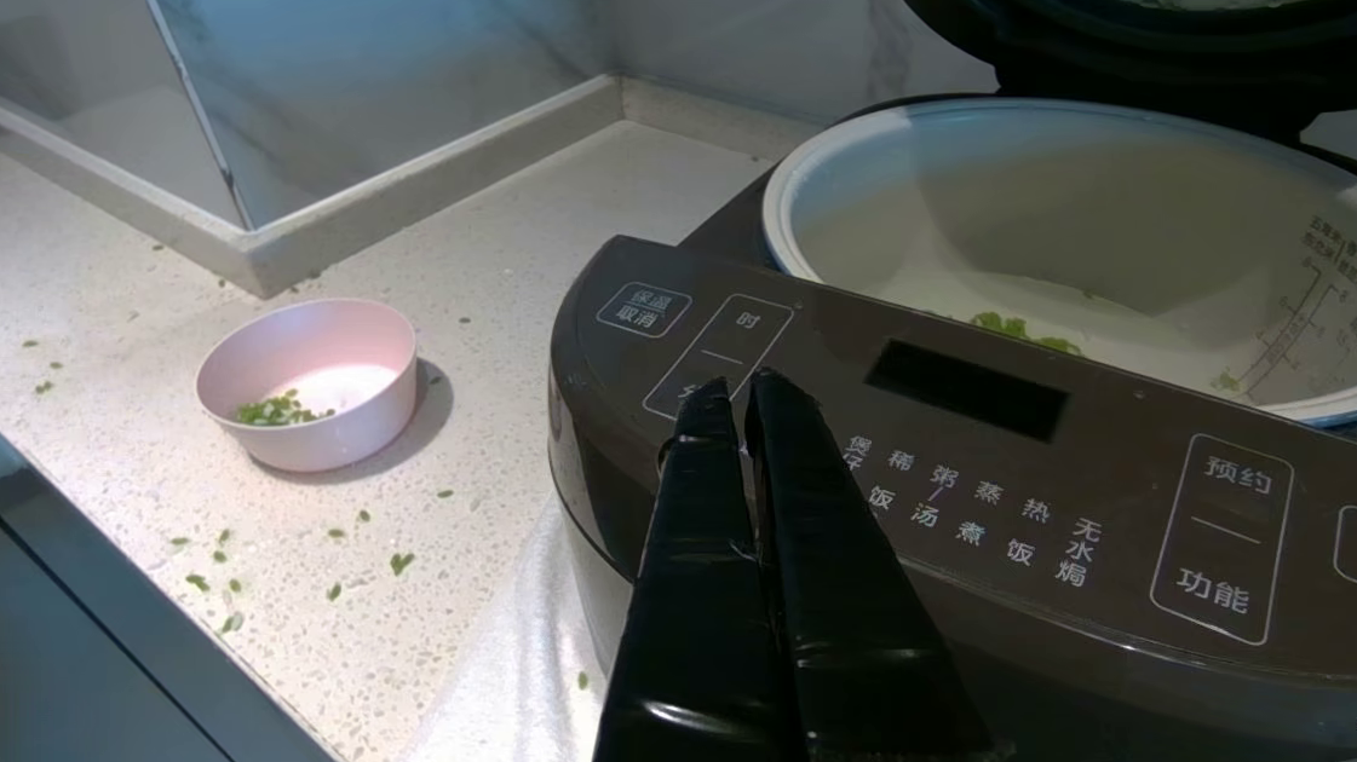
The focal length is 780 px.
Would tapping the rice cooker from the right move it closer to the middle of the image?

yes

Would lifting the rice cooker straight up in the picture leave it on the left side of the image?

no

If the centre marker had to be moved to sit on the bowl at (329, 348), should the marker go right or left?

left

